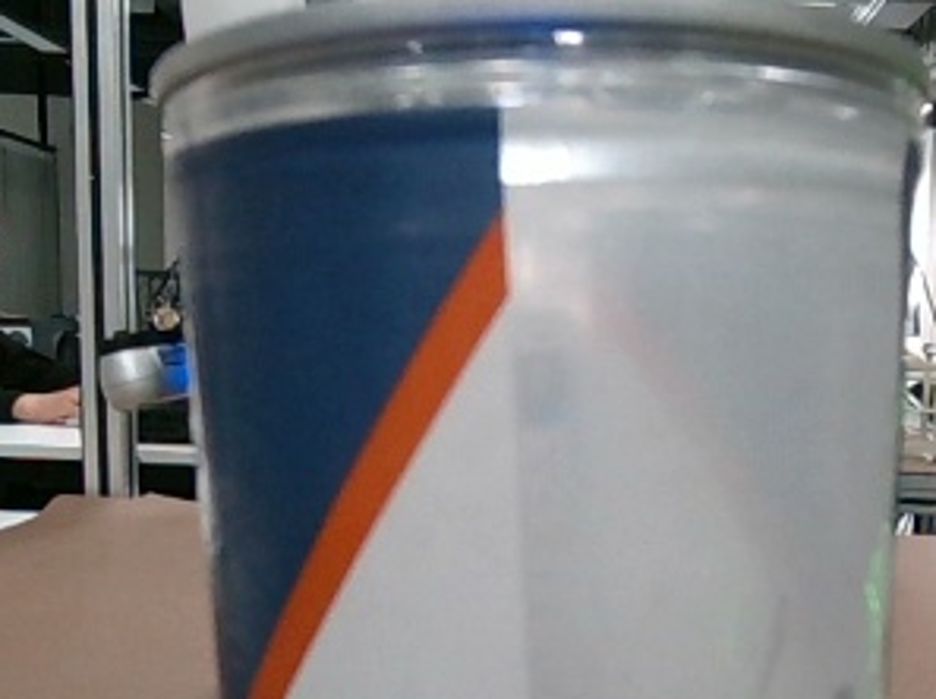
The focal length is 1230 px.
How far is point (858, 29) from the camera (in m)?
0.093
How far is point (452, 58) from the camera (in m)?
0.087
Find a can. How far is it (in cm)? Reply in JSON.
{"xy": [540, 253], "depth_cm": 8.9}
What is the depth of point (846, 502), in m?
0.101
